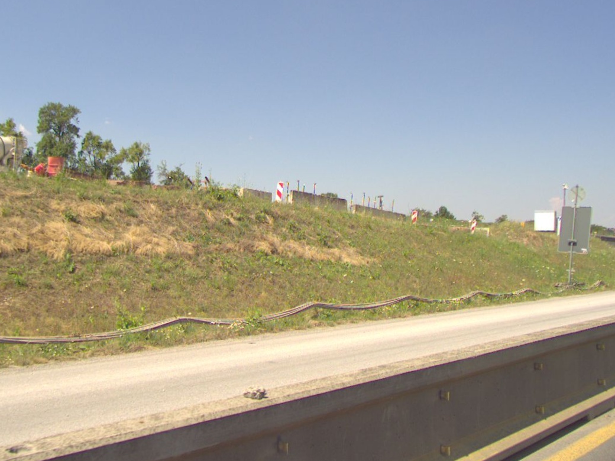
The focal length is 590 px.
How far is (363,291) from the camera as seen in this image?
60.7 ft

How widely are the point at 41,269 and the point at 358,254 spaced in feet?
43.6

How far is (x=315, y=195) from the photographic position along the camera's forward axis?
28.5 meters

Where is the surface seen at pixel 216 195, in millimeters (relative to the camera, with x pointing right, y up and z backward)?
(-3263, 1211, -20729)

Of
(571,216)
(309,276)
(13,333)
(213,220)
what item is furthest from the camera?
(571,216)

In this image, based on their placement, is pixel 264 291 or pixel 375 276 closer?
pixel 264 291

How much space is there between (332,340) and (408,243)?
18692 mm

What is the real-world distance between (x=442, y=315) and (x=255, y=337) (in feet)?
17.8

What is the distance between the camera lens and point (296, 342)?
9458mm

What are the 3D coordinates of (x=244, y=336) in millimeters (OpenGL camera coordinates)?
(-1110, -1799, -10270)

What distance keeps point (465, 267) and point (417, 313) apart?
12.8 meters

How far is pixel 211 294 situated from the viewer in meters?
14.7

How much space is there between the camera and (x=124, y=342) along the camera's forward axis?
897 cm

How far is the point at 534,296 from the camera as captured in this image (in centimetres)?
2042

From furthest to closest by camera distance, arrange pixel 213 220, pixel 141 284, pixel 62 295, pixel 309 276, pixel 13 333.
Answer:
pixel 213 220 → pixel 309 276 → pixel 141 284 → pixel 62 295 → pixel 13 333

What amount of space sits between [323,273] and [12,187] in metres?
9.73

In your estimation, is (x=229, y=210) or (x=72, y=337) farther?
(x=229, y=210)

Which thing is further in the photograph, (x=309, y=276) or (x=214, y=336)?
(x=309, y=276)

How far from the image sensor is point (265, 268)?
17.5m

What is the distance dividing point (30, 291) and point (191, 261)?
5.32 metres

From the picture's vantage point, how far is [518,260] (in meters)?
33.7

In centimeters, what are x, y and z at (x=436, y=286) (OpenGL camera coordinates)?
(445, -191, -2184)

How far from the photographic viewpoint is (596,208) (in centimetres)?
2794
